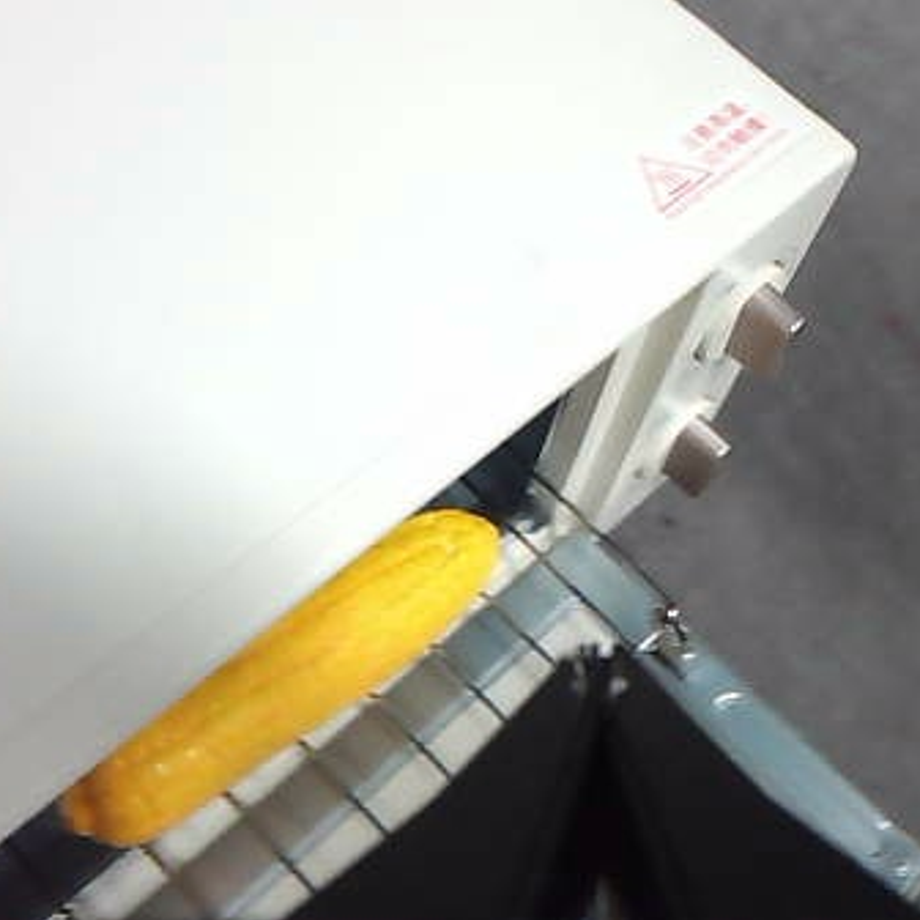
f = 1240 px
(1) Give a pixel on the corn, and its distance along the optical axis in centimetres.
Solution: x=294, y=672, 32.5 cm
